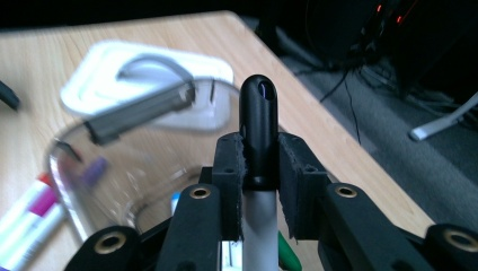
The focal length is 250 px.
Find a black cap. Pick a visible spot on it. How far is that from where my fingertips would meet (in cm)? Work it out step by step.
Where the fingertips would meet: at (257, 149), depth ~ 11.2 cm
Black cap: at (258, 123), depth ~ 10.8 cm
Forward = object depth - fingertip depth = 10.8 - 11.2 = -0.4 cm
Right of the fingertips ~ 0.0 cm
Down from the fingertips ~ -1.2 cm
Total distance = sqrt(forward**2 + right**2 + down**2) = sqrt((-0.4)**2 + 0.0**2 + (-1.2)**2) = 1.3 cm
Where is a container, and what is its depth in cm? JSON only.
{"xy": [113, 169], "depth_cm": 23.1}
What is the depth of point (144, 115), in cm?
21.5
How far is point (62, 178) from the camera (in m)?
0.15
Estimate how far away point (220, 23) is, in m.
0.55
